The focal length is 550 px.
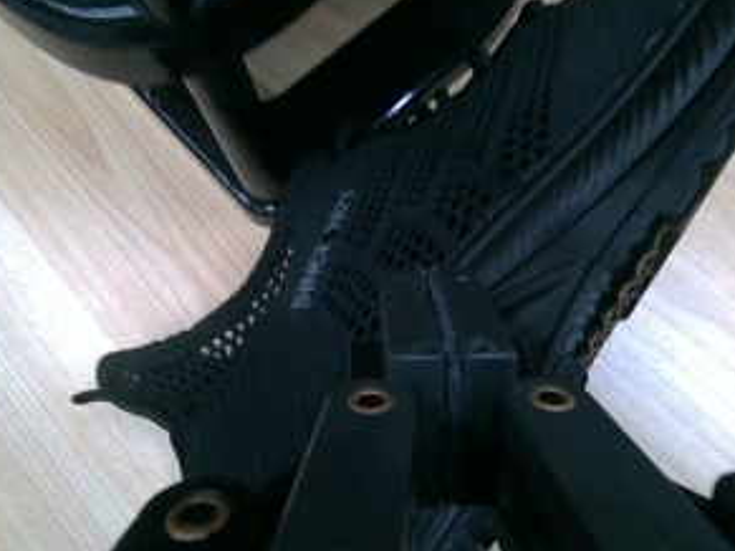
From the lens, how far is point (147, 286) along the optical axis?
0.674 ft

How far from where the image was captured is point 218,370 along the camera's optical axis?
156mm

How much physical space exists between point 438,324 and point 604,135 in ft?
0.212

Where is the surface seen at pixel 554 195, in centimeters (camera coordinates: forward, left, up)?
(12.0, -4.1, 1.7)

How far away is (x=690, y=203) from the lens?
0.347ft

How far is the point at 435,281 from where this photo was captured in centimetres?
9.6

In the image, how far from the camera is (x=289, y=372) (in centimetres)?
12.2

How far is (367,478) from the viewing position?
0.186 ft

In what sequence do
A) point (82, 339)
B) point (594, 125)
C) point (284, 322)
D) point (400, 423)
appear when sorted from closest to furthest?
point (400, 423) → point (594, 125) → point (284, 322) → point (82, 339)

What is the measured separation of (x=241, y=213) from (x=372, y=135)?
0.215 ft

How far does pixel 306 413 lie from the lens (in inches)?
4.18

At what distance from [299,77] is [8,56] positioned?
12.6 centimetres

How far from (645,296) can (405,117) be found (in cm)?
11.2

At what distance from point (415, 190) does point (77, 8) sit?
82mm

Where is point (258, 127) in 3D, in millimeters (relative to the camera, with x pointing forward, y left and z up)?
(164, 32, 44)

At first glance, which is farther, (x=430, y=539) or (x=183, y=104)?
(x=183, y=104)

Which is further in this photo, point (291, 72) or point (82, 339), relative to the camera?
point (291, 72)

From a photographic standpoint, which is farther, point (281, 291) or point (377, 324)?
point (281, 291)

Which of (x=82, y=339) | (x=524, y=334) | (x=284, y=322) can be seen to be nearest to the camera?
(x=524, y=334)

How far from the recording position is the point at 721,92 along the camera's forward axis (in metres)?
0.108

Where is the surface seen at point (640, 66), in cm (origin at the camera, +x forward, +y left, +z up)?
(11.6, -5.9, 4.5)

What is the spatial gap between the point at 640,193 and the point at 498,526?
0.250 feet

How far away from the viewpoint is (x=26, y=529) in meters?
0.185
